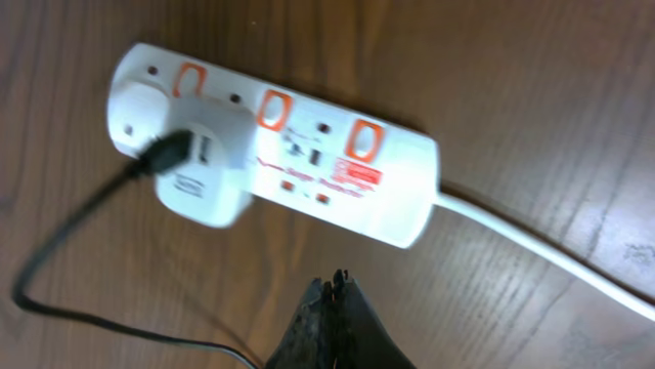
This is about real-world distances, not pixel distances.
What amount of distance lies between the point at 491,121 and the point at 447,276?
4.02 inches

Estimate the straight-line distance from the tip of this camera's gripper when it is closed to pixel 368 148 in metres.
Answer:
0.107

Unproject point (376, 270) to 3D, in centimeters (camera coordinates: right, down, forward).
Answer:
(3.6, 6.0, 22.9)

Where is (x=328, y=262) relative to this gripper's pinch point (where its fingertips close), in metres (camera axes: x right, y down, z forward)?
(0.003, 0.022, 0.140)

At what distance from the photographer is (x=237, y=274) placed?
254mm

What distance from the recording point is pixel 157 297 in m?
0.278

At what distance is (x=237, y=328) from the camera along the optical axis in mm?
269

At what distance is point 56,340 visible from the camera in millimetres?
319

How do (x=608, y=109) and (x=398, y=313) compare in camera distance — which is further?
(x=398, y=313)

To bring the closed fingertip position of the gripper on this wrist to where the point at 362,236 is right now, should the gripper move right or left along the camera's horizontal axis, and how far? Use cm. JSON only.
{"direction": "right", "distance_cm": 2.6}

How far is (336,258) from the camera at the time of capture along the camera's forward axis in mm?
233

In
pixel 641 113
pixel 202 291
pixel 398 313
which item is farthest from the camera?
pixel 202 291

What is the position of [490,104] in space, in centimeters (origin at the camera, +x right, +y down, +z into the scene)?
(9.4, -4.5, 18.7)

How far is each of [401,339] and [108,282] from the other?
248 mm

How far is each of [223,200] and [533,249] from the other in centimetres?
18.2

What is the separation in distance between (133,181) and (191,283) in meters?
0.091

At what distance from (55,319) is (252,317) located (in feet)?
0.672

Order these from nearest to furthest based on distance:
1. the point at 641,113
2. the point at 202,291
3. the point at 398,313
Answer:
1. the point at 641,113
2. the point at 398,313
3. the point at 202,291

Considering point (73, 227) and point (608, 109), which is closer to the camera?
point (608, 109)

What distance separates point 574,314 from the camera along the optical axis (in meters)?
0.208

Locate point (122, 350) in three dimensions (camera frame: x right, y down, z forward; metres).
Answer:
(-0.187, 0.155, 0.304)

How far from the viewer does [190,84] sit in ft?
0.639

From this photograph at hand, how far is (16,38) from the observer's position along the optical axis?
23.9 cm

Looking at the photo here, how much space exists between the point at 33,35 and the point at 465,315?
36.1 centimetres

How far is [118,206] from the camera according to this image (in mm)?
261

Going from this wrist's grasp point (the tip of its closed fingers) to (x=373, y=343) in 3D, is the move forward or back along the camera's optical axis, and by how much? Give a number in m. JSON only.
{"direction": "back", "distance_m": 0.032}
